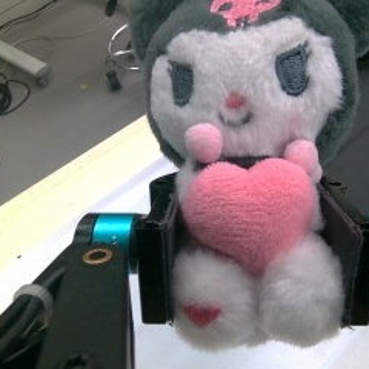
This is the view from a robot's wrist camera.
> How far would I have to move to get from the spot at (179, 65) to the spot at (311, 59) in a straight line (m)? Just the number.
0.031
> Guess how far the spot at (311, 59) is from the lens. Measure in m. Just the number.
0.074
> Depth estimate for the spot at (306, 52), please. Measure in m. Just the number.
0.074
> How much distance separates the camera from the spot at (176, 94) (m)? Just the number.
0.080
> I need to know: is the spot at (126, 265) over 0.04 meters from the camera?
yes
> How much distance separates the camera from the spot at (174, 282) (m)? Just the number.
0.078
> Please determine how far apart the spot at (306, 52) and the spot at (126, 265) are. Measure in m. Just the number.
0.061
